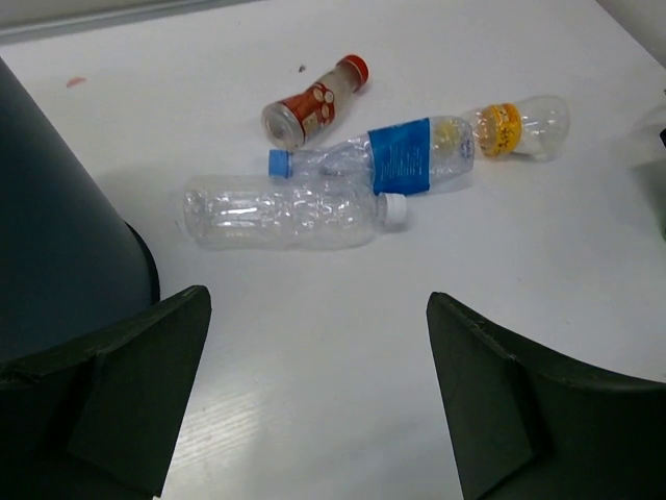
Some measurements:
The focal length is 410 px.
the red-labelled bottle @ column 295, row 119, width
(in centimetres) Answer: 4.5
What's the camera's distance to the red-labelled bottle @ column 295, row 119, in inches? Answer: 16.6
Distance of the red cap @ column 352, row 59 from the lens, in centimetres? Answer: 48.7
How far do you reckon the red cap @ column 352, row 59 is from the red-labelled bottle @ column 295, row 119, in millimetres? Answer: 130
